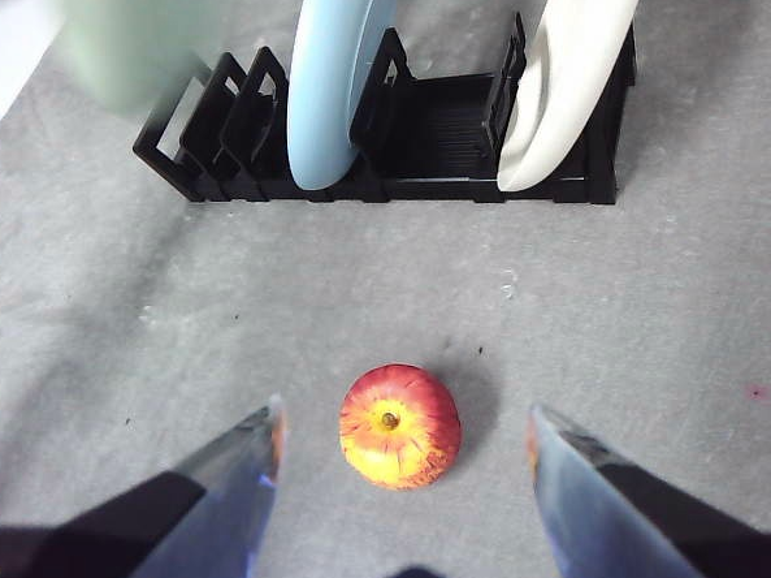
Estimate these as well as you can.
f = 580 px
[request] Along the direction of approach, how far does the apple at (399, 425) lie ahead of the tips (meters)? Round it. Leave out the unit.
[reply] 0.17
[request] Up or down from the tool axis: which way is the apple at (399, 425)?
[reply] down
